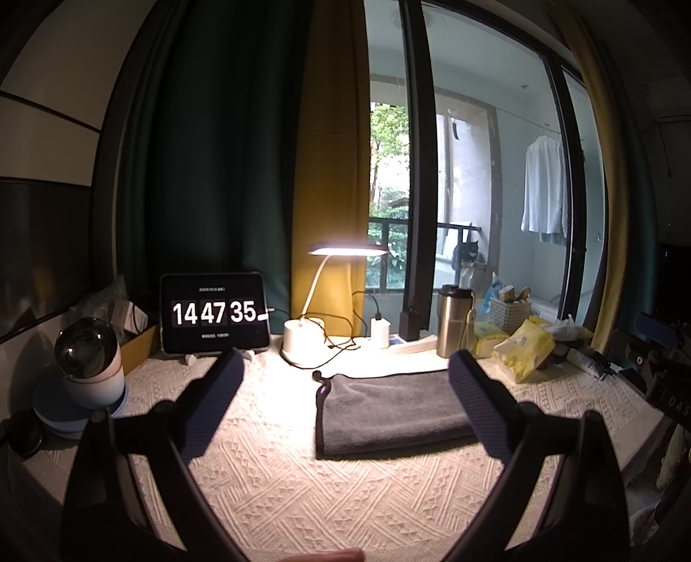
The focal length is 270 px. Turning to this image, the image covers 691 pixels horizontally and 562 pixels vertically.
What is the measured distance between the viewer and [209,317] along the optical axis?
524mm

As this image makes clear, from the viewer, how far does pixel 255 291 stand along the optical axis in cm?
59.3

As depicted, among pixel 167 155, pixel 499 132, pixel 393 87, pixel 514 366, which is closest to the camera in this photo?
pixel 514 366

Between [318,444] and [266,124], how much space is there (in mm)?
613

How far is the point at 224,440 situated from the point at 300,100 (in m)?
0.662

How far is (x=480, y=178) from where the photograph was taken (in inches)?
85.52

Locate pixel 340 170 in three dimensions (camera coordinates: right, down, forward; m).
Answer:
(-0.007, -0.238, 0.541)

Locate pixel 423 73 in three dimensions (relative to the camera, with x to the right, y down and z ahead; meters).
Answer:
(0.264, -0.679, 0.645)

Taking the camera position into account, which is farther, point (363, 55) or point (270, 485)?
point (363, 55)

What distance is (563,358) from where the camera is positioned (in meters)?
0.464

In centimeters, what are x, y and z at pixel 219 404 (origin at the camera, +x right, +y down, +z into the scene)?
(-4.7, 4.7, 8.4)

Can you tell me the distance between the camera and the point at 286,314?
2.101 ft

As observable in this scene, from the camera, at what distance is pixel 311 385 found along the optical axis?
454 mm

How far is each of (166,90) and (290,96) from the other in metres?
0.345

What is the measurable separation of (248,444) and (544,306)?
2.351 m

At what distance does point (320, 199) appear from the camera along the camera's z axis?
55.3 centimetres

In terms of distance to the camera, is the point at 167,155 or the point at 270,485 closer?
the point at 270,485

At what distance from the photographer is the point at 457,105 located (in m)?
1.917

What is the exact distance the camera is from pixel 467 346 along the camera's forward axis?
542 mm

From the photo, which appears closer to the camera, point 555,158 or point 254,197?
point 254,197

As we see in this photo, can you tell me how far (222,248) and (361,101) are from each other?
47.0 cm

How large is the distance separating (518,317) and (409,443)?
50.2 centimetres

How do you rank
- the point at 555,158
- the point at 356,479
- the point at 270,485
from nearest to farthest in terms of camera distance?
the point at 270,485 → the point at 356,479 → the point at 555,158
